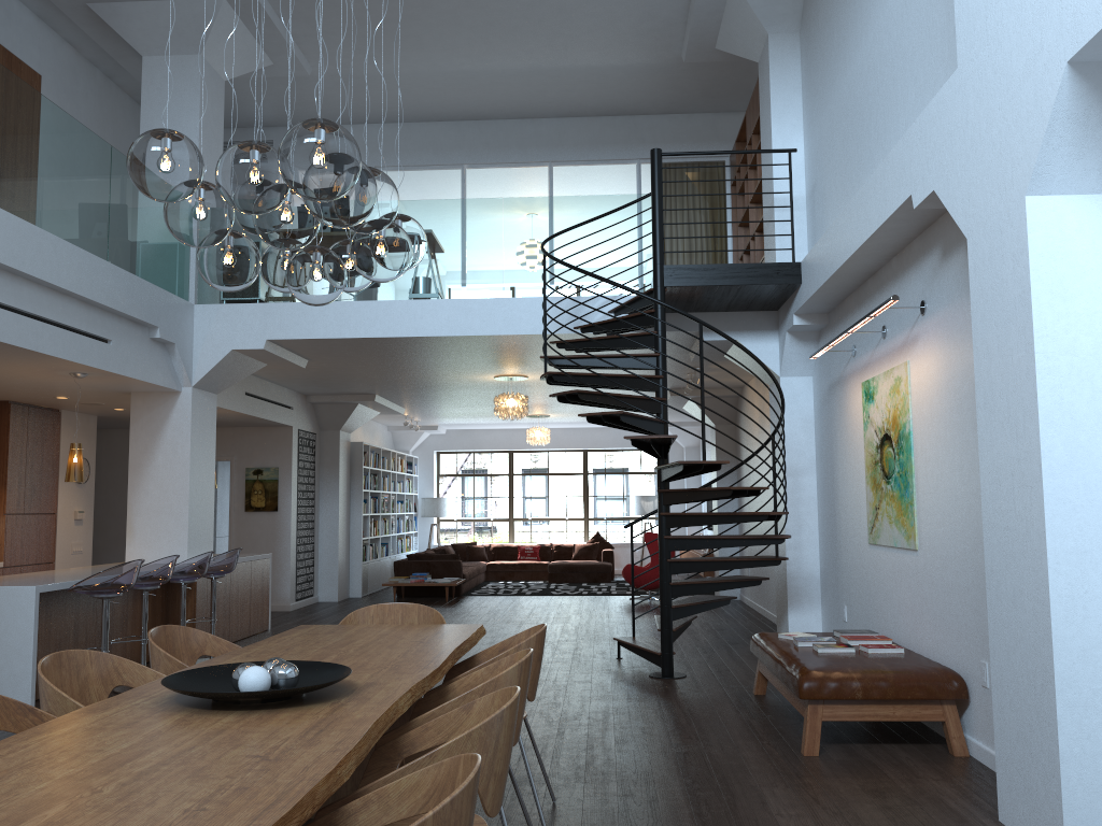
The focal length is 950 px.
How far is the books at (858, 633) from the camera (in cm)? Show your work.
Opposite edges: (832, 633), (880, 634)
Actual size: about 32.5 cm
Size in pixels = sqrt((880 - 832)^2 + (634 - 633)^2) = 48 px
Depth = focal length * actual size / size in pixels = 950 * 32.5 / 48 = 643.2 cm
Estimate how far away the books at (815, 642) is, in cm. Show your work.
Opposite edges: (794, 642), (836, 641)
Actual size: about 26.9 cm
Size in pixels = sqrt((836 - 794)^2 + (642 - 641)^2) = 42 px
Depth = focal length * actual size / size in pixels = 950 * 26.9 / 42 = 608.5 cm
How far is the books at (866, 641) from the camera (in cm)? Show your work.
Opposite edges: (838, 640), (892, 641)
Actual size: about 34.9 cm
Size in pixels = sqrt((892 - 838)^2 + (641 - 640)^2) = 54 px
Depth = focal length * actual size / size in pixels = 950 * 34.9 / 54 = 614.0 cm
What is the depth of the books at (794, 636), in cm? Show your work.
Opposite edges: (777, 636), (816, 636)
Actual size: about 26.3 cm
Size in pixels = 816 - 777 = 39 px
Depth = focal length * actual size / size in pixels = 950 * 26.3 / 39 = 640.6 cm
